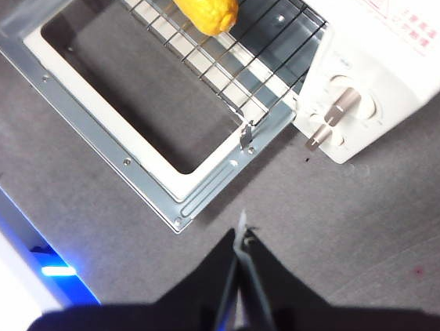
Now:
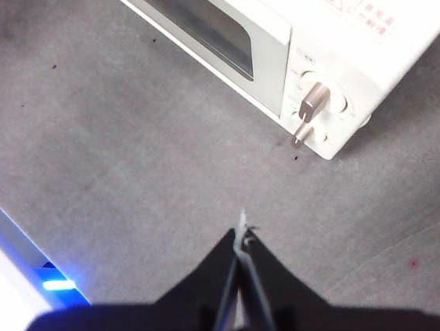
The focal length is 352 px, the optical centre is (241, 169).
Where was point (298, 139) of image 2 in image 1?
[316, 141]
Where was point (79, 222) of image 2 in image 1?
[85, 210]
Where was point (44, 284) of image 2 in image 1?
[43, 269]
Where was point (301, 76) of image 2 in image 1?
[331, 80]
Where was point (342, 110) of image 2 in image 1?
[369, 117]
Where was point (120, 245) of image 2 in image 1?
[125, 236]
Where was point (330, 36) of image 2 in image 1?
[372, 43]
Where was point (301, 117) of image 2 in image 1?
[327, 120]
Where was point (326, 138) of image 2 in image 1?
[342, 142]
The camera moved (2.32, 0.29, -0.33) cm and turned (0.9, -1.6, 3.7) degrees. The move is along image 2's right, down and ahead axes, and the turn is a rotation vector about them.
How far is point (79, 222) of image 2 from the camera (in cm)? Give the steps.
Match in image 1: (85, 210)
Lens distortion: small
Without the rotation = (85, 210) rotated by (-0.9, 1.6, -3.7) degrees = (99, 225)
Parallax in x = 99 - 79 = 20 px
Pixels from centre = 99 - 241 = -142 px
Depth = (focal length · move right - pixels from centre · move ahead) / parallax = (352 · 2.32 - (-142) · (-0.33)) / 20 = (816.64 - 46.86) / 20 = 769.78 / 20 = 38.5 cm
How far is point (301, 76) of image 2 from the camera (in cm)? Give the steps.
Match in image 1: (331, 80)
Lens distortion: small
Without the rotation = (331, 80) rotated by (-0.9, 1.6, -3.7) degrees = (335, 79)
Parallax in x = 335 - 301 = 34 px
Pixels from centre = 335 - 241 = 94 px
Depth = (focal length · move right - pixels from centre · move ahead) / parallax = (352 · 2.32 - 94 · (-0.33)) / 34 = (816.64 - (-31.02)) / 34 = 847.66 / 34 = 24.9 cm
